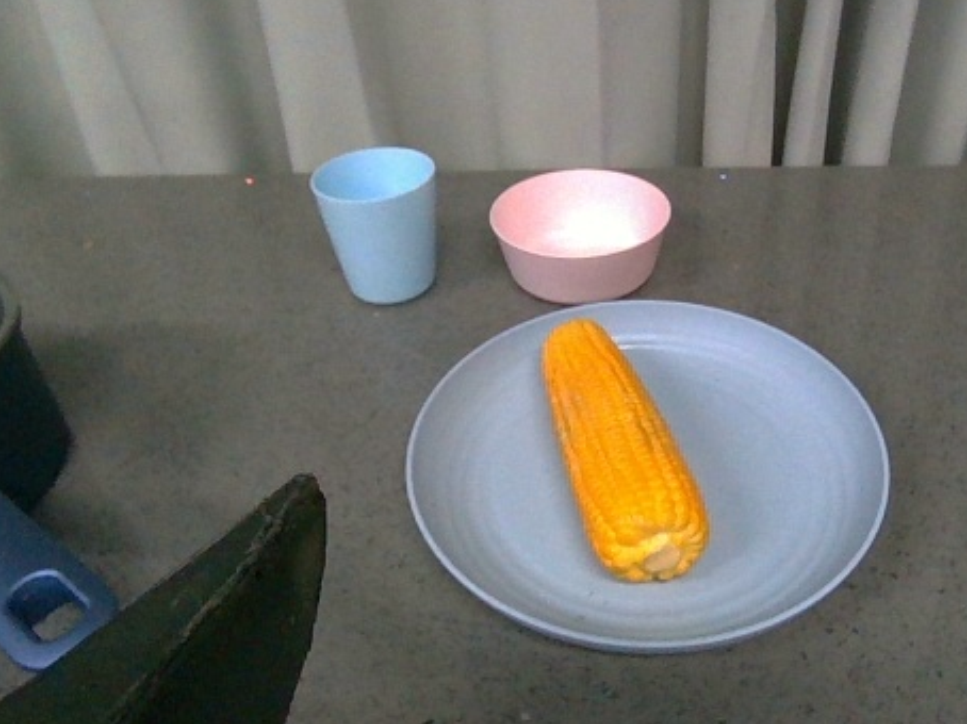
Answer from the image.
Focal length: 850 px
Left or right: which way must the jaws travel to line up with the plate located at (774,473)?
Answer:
right
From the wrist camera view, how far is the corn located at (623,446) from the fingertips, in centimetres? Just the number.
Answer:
27.6
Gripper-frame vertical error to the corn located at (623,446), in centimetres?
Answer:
17.1 down
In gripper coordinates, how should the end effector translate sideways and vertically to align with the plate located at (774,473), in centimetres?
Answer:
7.5 to the right / 21.1 down
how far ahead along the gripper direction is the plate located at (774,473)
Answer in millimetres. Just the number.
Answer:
243
